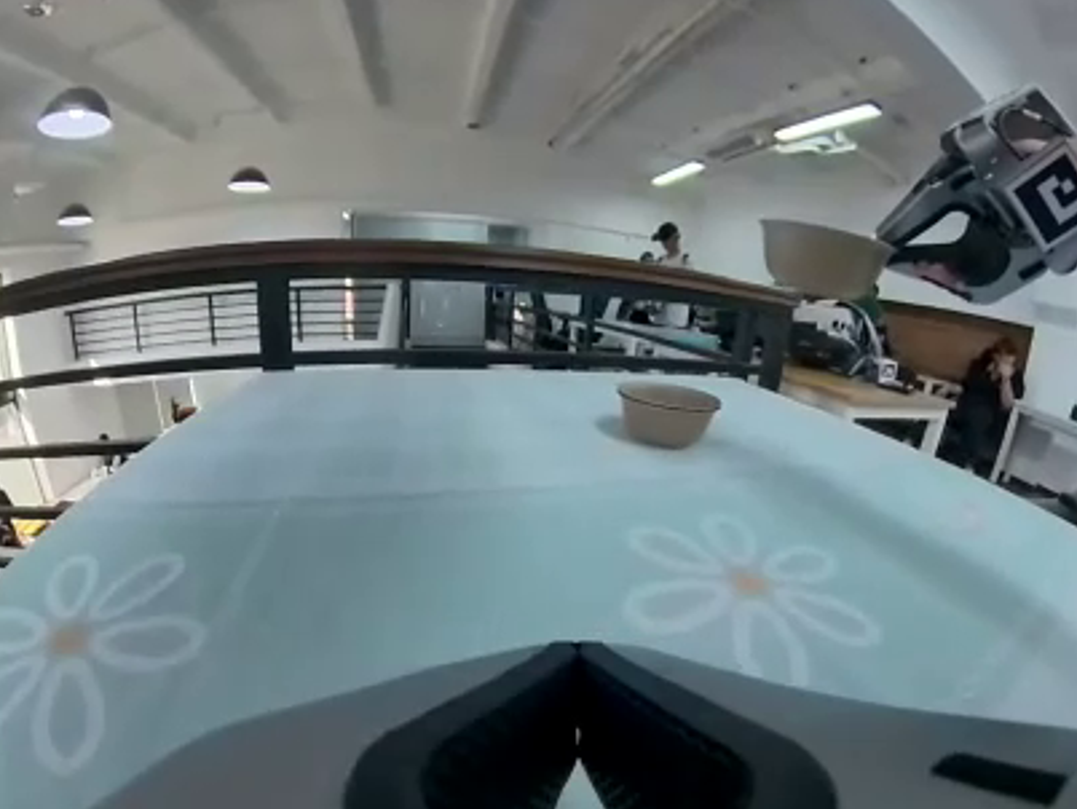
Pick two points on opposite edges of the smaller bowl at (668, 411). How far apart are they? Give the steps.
Actual span ≈ 9.7 cm
Opposite edges: (619, 402), (707, 424)
Apparent span = sqrt((707 - 619)^2 + (424 - 402)^2) = 91 px
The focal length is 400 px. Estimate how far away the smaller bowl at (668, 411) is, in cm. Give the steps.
Depth = focal length * actual span / apparent span = 400 * 9.7 / 91 = 42.6 cm
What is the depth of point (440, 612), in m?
0.187
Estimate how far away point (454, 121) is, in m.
4.541
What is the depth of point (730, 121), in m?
3.848
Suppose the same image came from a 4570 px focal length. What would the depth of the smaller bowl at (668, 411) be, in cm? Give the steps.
Depth = focal length * actual span / apparent span = 4570 * 9.7 / 91 = 487.1 cm
